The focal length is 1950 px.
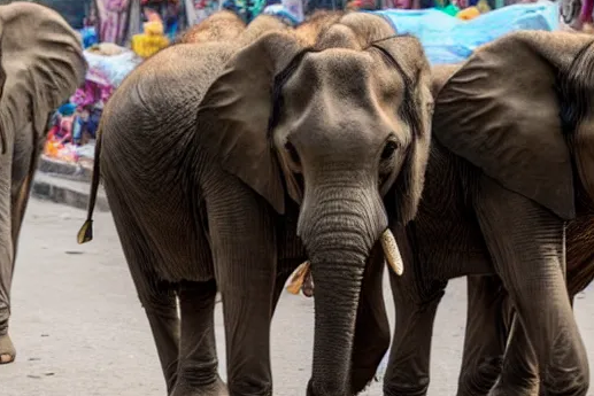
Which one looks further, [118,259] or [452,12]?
[452,12]

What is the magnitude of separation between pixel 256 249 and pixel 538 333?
1103 mm

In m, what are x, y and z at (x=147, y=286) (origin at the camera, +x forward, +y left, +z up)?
(8.57, 0.66, -0.39)

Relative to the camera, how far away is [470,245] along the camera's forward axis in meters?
7.89

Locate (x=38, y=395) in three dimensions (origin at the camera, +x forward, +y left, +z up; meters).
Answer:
(9.03, 1.20, -0.92)

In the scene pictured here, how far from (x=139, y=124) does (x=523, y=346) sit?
185 cm

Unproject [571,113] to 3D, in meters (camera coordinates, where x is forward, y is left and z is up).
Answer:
(7.48, -1.05, 0.33)

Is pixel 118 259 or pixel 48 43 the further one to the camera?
pixel 118 259

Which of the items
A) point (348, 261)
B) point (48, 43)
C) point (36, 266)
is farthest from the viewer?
point (36, 266)

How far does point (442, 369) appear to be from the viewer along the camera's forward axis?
966 cm

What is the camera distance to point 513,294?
7.44 m

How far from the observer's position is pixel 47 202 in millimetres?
21512

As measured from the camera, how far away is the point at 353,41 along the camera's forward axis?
279 inches

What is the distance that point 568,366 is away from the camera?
7223 millimetres

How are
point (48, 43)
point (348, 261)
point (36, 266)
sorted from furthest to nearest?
1. point (36, 266)
2. point (48, 43)
3. point (348, 261)

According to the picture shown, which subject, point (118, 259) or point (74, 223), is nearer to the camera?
point (118, 259)

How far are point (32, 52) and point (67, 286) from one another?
304 centimetres

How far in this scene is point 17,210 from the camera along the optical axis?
1124 cm

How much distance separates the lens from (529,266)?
7366 mm

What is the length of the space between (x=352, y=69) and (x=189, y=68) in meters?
1.48

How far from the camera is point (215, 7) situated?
26769 mm

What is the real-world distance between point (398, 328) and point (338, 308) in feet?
4.56

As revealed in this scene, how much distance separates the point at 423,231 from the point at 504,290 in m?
0.66
